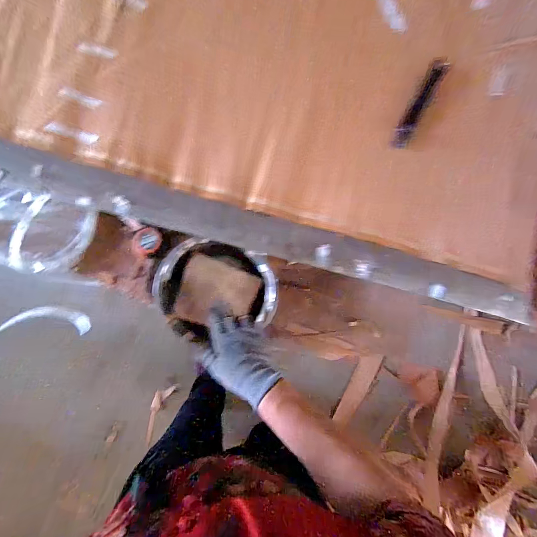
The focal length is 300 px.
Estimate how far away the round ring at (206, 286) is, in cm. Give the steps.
Edges: (151, 292), (278, 292)
True span ≈ 22.6 cm
Span in pixels = 278 - 151 = 127 px
Depth = focal length · true span / span in pixels = 300 · 22.6 / 127 = 53.4 cm
